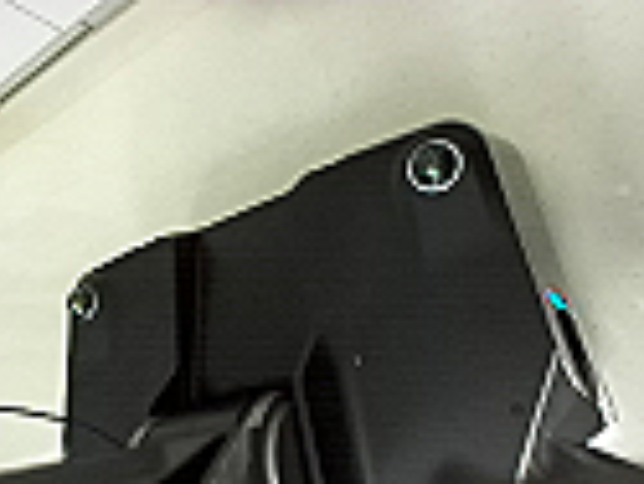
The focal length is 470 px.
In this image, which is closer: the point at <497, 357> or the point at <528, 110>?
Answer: the point at <497, 357>
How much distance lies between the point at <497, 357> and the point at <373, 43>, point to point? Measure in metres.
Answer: 0.631 meters
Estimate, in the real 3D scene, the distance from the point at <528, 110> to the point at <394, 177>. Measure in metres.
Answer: 0.343 meters
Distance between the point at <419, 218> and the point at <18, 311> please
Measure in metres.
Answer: 1.209 meters
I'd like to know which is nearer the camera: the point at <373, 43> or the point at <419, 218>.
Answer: the point at <419, 218>
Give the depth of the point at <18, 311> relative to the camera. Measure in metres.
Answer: 1.233 meters
